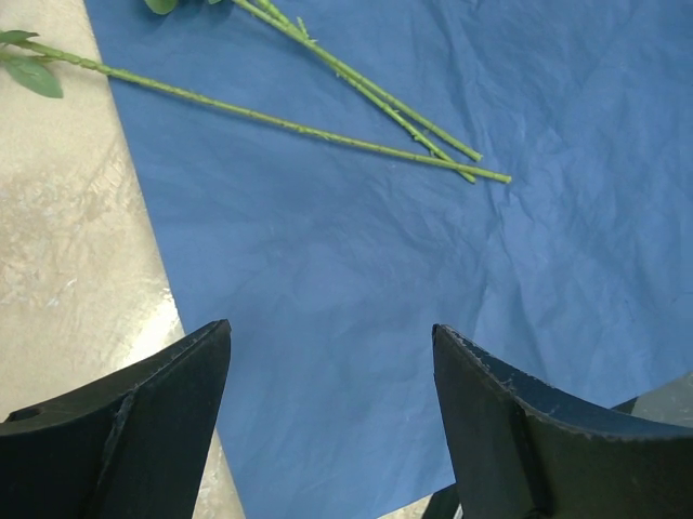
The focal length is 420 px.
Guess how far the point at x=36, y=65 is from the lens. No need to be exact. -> Roughly 28 centimetres.
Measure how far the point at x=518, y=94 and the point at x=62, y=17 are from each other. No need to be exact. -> ~35 centimetres
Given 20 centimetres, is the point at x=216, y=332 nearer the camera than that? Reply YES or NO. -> YES.
